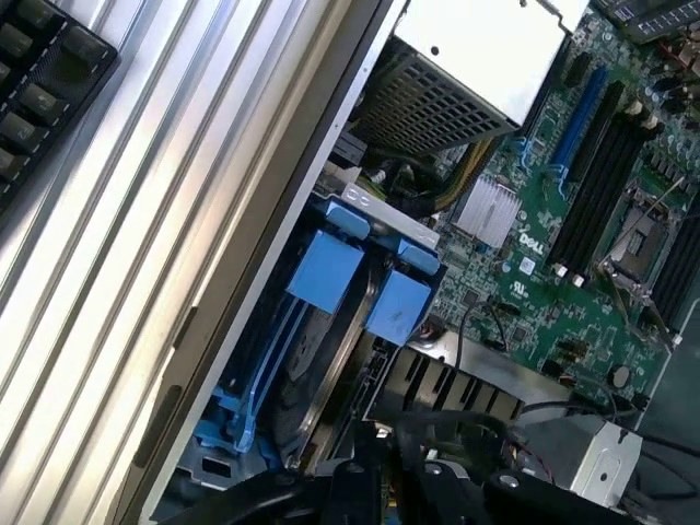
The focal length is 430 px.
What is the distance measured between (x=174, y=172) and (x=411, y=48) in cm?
19.3

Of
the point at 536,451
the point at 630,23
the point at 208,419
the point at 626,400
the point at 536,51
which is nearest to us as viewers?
the point at 536,51

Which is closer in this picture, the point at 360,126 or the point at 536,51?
the point at 536,51

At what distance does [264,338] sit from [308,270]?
44mm

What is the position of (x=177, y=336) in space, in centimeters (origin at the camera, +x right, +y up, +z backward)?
(-11.4, -4.6, -28.4)

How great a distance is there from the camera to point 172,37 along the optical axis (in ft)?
0.899

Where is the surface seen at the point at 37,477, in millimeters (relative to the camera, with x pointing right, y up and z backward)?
(-211, -142, -288)

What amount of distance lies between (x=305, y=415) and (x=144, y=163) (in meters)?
0.202

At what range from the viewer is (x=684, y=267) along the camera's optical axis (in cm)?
39.3

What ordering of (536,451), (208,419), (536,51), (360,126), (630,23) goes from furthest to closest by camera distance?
(630,23) → (536,451) → (360,126) → (208,419) → (536,51)

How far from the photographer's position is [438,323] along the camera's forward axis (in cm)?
32.2

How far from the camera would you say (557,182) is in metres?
0.332

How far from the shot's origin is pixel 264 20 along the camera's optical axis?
0.946 ft

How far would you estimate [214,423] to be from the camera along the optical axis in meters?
0.188

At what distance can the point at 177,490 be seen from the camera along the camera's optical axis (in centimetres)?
15.1

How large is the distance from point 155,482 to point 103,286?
18.6 centimetres

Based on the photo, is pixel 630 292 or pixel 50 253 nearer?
pixel 50 253

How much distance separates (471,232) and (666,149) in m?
0.212

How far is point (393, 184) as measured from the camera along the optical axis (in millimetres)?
307

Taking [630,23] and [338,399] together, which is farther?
[630,23]

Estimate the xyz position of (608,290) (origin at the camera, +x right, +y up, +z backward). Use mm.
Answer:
(228, -20, -375)

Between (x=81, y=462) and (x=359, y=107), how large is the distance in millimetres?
300

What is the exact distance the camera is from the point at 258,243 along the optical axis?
14.0 centimetres
